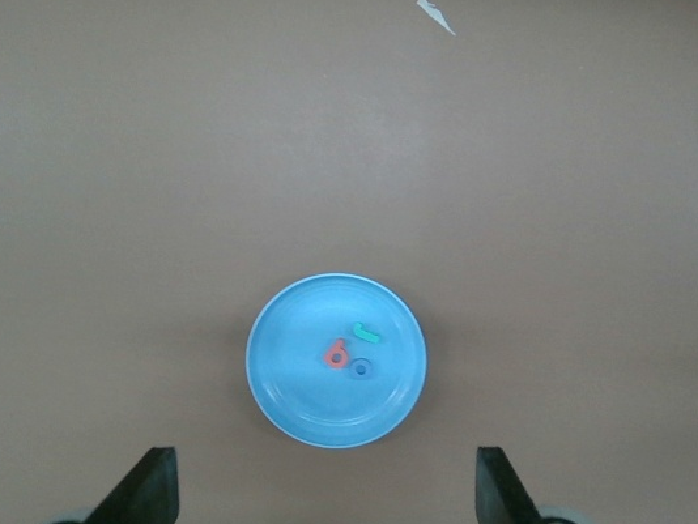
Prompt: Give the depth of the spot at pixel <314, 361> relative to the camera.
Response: 0.575 metres

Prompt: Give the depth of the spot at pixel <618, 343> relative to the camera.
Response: 0.578 metres

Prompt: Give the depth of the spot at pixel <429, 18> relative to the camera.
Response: 0.545 metres

